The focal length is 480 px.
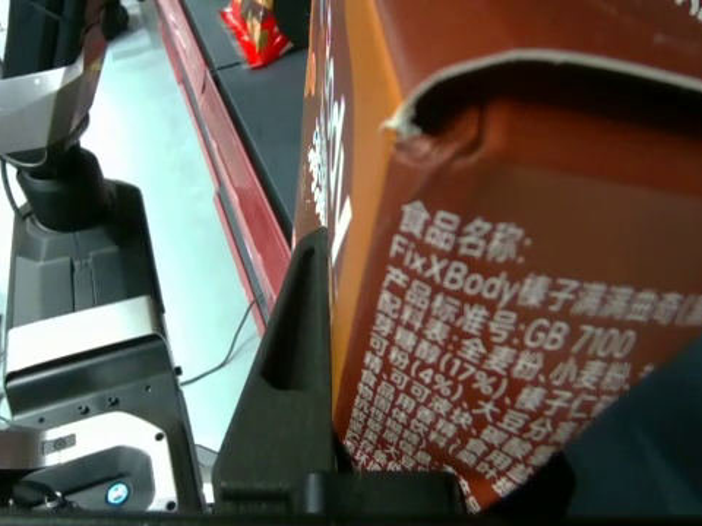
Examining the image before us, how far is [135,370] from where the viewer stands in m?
0.414

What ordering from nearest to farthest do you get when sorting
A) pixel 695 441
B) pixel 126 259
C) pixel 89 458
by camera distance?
pixel 695 441, pixel 89 458, pixel 126 259

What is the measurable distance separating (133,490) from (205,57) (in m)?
0.448

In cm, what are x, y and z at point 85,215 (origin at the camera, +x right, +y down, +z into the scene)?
(-27.2, -4.9, 47.3)

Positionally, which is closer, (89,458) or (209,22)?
(89,458)

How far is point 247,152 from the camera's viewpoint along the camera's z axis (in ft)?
1.376

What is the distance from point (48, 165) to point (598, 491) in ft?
1.574

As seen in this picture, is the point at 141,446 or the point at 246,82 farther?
the point at 246,82

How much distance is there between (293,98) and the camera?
1.518 ft

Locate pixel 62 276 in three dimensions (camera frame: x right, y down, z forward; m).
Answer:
(-0.279, 0.013, 0.446)

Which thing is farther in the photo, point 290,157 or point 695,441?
point 290,157

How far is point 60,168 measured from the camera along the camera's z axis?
0.438 metres

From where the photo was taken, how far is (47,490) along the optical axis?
328 mm

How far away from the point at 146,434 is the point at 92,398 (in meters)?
0.070

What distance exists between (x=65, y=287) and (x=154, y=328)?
9.9cm

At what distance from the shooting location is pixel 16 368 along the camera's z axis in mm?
375

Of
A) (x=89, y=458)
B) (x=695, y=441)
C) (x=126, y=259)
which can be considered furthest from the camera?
(x=126, y=259)

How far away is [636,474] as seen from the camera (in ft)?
0.776

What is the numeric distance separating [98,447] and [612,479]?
0.335m

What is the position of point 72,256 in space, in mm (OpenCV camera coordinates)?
(-279, -7, 463)

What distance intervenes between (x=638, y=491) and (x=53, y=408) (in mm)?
409

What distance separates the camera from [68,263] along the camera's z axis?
45.7 centimetres

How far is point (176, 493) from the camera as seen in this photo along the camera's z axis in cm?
34.1
